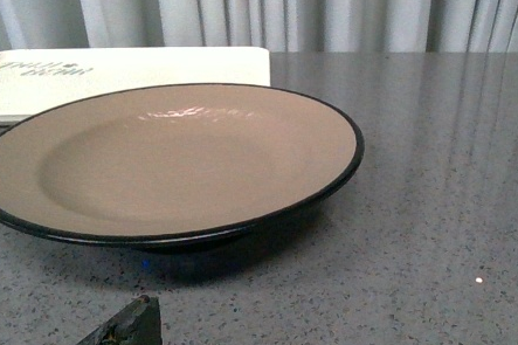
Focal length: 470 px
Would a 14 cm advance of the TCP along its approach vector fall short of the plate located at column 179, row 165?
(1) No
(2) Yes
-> 2
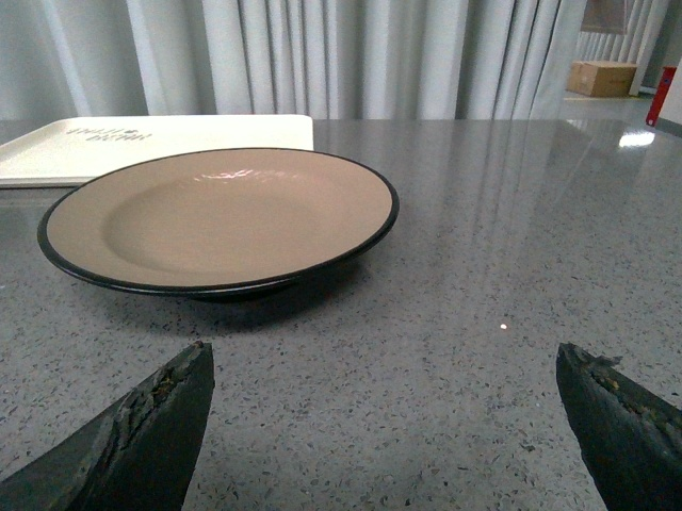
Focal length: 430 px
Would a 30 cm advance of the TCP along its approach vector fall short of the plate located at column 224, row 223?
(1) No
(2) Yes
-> 1
